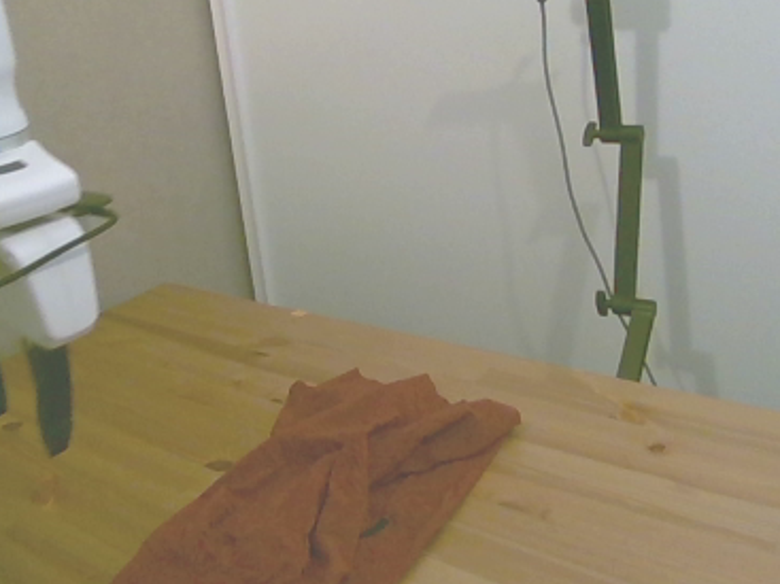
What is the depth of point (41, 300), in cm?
50.5
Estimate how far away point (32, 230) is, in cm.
50.4
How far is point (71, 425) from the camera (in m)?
0.59
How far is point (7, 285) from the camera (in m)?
0.54
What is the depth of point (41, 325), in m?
0.52
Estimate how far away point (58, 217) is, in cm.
51.9
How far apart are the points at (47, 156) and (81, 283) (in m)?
0.09
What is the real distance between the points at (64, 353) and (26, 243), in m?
0.10
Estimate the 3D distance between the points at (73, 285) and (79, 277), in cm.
0.7
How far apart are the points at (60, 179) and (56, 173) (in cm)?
0.8
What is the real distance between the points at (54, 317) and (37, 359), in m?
0.06
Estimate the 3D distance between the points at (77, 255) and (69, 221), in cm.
2.2
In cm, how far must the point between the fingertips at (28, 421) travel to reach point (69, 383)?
7.1
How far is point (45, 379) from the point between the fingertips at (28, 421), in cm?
8.1
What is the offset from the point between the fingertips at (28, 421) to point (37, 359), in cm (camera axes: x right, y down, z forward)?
2.5, -5.9, -6.3
